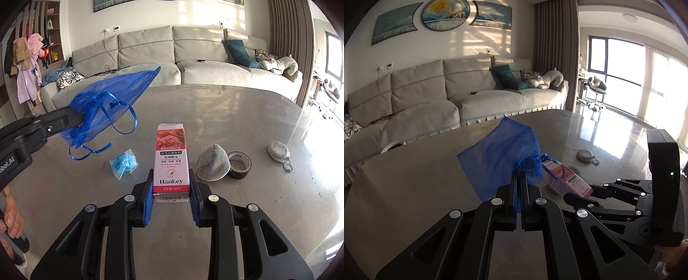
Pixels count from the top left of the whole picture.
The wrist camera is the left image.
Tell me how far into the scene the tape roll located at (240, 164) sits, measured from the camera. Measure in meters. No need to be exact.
It's 0.21 m away.
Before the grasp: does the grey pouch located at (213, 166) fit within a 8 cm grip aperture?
Yes.
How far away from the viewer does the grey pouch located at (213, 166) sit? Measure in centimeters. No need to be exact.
Approximately 19 cm.
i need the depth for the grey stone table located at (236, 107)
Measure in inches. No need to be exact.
About 16 in.
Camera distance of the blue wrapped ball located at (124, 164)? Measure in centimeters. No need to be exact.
It's 21 cm away.
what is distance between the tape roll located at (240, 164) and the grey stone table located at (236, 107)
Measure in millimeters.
That's roughly 260 mm.
